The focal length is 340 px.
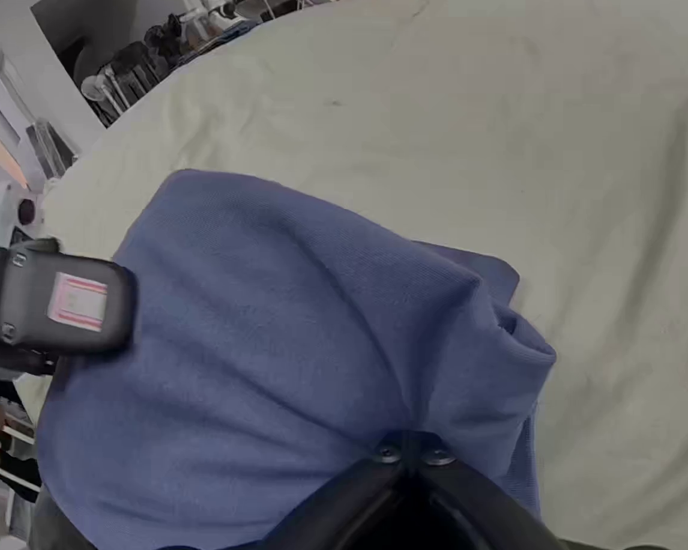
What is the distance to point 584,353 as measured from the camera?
90 mm

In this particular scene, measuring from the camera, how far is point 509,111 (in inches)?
6.86

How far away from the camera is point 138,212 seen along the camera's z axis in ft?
0.943

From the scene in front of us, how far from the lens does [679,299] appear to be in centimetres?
8.1

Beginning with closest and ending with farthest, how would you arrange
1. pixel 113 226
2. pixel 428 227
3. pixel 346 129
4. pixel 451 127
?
pixel 428 227 → pixel 451 127 → pixel 346 129 → pixel 113 226

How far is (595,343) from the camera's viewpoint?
8.9 centimetres

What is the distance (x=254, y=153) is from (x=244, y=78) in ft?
0.885

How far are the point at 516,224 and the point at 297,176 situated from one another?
136 millimetres

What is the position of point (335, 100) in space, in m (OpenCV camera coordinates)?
(-0.011, -0.145, 0.263)

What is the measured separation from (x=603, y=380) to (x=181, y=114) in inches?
22.19

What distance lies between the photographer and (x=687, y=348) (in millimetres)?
71

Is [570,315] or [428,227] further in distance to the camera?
[428,227]

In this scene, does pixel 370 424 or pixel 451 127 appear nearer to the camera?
pixel 370 424

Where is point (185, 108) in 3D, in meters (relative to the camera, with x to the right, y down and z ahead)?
(-0.253, -0.252, 0.461)

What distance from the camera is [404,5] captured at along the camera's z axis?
44.7 centimetres

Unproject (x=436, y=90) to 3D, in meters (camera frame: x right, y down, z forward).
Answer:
(0.061, -0.133, 0.217)

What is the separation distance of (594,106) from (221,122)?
34.6 cm

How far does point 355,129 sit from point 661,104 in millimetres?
208

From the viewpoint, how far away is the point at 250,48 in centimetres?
61.8

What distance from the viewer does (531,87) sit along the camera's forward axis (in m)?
0.182

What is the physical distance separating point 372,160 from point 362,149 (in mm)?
17

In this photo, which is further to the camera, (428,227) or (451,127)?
(451,127)

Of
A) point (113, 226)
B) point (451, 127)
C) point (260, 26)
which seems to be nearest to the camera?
point (451, 127)
